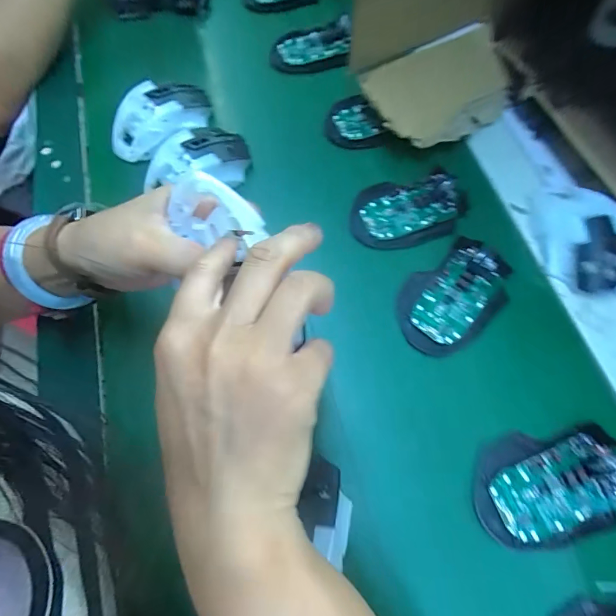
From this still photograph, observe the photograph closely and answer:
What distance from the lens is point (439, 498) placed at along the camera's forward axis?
276 mm

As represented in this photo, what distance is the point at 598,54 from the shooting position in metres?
0.33

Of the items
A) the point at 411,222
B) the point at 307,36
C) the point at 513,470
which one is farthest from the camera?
the point at 307,36

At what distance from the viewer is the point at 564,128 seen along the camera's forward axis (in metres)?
0.36

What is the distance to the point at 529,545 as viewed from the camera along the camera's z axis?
0.809 feet

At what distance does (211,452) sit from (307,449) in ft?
0.13

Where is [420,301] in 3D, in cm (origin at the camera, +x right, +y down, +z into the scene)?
(10.0, -0.6, 31.6)

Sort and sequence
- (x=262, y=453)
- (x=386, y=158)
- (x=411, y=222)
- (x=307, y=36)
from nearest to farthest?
(x=262, y=453), (x=411, y=222), (x=386, y=158), (x=307, y=36)

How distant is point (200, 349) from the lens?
0.468 ft

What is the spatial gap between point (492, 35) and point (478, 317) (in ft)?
1.07

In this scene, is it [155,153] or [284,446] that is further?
[155,153]

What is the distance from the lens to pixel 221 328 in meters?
0.14

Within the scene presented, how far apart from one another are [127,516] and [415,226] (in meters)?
0.35

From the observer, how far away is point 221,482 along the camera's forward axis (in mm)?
134

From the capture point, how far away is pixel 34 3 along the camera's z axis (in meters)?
0.40

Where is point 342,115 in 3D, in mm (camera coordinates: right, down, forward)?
(39, -215, 398)

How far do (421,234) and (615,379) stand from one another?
20.7 cm

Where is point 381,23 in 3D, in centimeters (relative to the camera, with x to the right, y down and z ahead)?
(8.0, -31.0, 38.7)

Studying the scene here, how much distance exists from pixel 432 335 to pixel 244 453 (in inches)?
8.55

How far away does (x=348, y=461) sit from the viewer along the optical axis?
28.1cm

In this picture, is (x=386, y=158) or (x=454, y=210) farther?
(x=386, y=158)

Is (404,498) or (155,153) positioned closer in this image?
(404,498)

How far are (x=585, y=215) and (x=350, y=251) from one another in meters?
0.21
